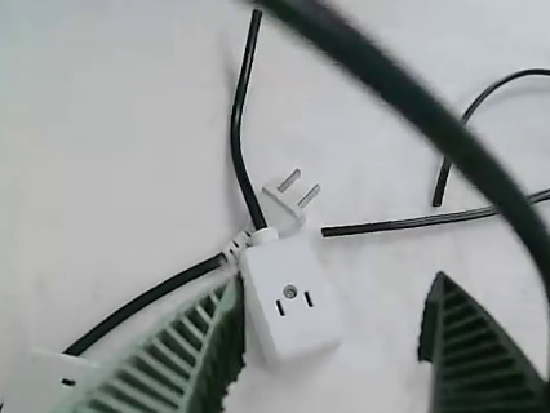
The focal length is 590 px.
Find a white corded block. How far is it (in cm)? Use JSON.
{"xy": [293, 306], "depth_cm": 21.2}
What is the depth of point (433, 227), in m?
0.243
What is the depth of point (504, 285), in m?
0.235
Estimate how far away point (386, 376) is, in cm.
21.7
